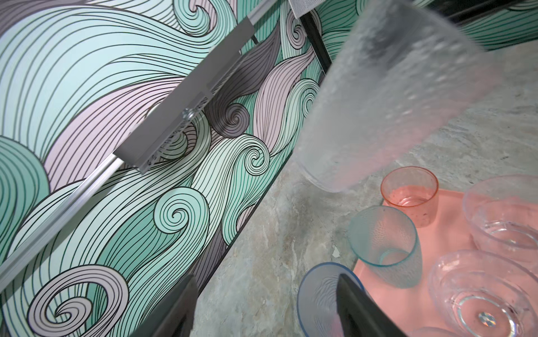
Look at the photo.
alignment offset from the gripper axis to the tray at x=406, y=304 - 20.9 cm right, 20.3 cm down
